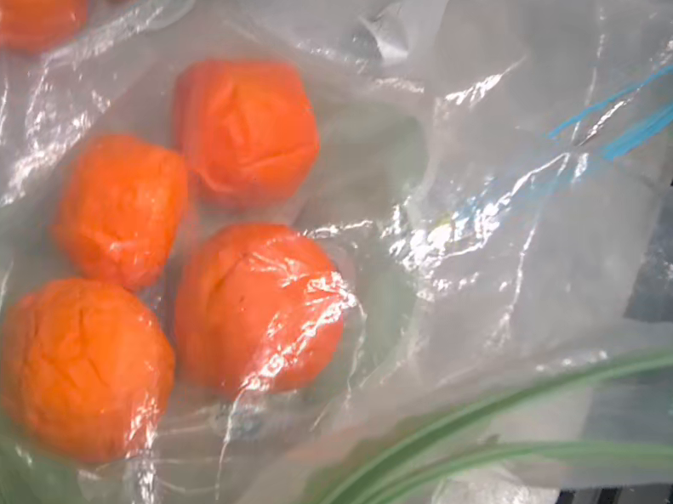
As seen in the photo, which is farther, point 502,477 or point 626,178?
point 626,178

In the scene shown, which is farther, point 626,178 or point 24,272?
point 626,178

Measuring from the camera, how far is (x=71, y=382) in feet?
0.682

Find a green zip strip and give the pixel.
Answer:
(628, 453)

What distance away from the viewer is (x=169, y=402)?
24.2 centimetres

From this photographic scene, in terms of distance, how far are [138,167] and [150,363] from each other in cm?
8.1

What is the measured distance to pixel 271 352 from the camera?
0.778 ft

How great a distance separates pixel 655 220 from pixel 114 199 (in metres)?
0.295

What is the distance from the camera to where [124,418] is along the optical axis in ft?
0.706

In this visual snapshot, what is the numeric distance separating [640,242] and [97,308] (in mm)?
287

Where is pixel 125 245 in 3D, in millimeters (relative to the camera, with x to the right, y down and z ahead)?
(-91, -3, 238)

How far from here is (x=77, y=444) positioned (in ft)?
0.694

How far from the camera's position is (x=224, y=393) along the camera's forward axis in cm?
24.2

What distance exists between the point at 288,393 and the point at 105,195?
0.113 metres

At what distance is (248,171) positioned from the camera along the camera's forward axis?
275 millimetres

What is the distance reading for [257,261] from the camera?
240 millimetres

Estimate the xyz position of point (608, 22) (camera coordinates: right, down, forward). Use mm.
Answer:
(194, -155, 436)

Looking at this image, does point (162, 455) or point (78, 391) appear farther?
point (162, 455)
